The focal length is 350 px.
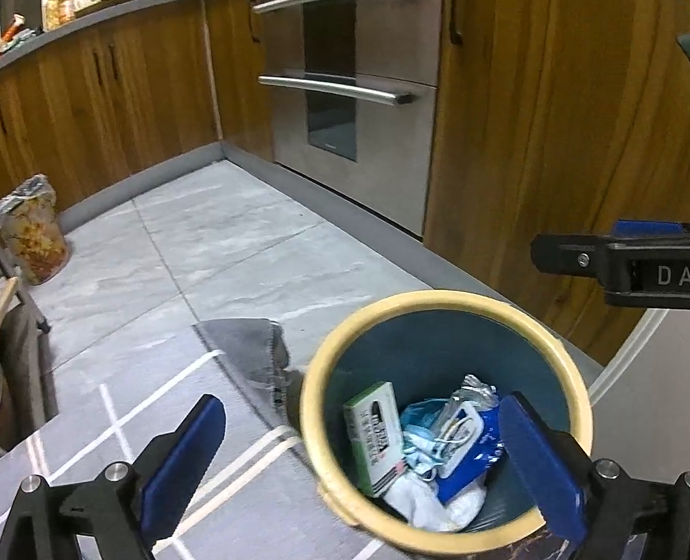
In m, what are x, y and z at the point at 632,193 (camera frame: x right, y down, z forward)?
(0.367, -0.121, 0.326)

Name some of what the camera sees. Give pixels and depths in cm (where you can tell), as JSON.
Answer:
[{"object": "liner", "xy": [30, 232]}, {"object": "grey checked rug", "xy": [226, 544], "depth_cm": 20.3}, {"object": "steel oven", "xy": [351, 73], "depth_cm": 62.9}]

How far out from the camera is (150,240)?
3.181 ft

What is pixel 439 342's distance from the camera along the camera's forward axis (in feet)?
1.27

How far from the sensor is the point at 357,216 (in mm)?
863

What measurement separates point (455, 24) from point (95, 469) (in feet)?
2.38

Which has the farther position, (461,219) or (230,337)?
(461,219)

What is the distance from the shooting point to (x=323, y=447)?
0.24 m

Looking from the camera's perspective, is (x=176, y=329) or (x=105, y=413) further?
(x=176, y=329)

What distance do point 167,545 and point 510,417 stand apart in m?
0.28

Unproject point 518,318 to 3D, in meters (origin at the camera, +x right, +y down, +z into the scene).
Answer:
(0.180, 0.038, 0.331)

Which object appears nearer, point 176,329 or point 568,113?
point 568,113

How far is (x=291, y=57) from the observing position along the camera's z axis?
74.9 centimetres

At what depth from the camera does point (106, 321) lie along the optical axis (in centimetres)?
71.2

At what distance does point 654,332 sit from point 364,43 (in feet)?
2.18

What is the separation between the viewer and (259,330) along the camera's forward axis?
1.521 ft

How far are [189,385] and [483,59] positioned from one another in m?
0.57

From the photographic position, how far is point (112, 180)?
3.649ft
